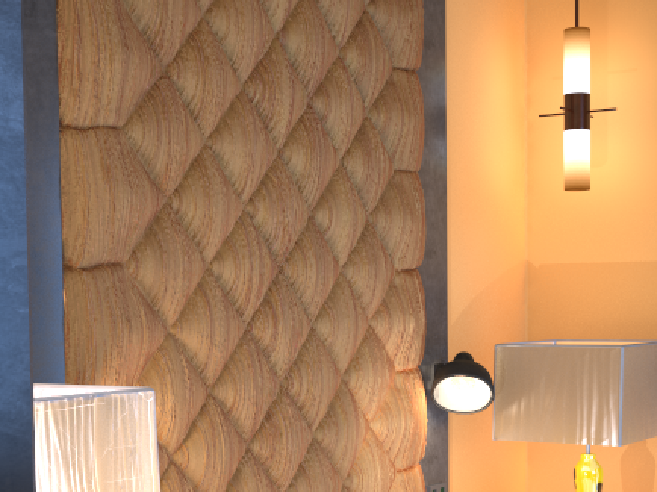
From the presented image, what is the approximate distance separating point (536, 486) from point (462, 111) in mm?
1386

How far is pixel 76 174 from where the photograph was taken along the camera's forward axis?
2813 mm

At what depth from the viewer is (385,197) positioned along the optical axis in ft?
12.7

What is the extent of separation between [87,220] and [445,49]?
1.76 m

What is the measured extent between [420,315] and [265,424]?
0.78m

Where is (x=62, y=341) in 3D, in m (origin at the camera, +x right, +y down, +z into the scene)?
(-0.55, 0.20, 2.79)

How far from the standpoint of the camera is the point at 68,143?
2.82 metres

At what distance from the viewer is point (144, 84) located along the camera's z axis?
300 centimetres

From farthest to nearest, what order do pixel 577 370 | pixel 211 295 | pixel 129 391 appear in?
pixel 577 370
pixel 211 295
pixel 129 391

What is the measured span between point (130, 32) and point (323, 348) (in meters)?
1.03

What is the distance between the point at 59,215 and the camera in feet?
9.19

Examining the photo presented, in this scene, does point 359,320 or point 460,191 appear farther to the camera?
point 460,191

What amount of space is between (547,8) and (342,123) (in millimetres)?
1480

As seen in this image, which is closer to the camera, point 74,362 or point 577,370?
point 74,362

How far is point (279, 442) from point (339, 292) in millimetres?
493

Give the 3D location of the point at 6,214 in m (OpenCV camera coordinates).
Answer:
(-0.25, -0.02, 1.07)

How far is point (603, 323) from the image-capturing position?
4676mm

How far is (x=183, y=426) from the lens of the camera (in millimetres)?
3049

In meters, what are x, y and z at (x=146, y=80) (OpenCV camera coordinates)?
(-0.40, -0.36, 3.00)

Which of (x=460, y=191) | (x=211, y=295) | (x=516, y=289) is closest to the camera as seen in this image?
(x=211, y=295)

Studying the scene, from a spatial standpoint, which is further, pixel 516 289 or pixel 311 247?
pixel 516 289

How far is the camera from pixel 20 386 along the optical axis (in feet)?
3.52

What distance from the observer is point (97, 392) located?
6.94 ft
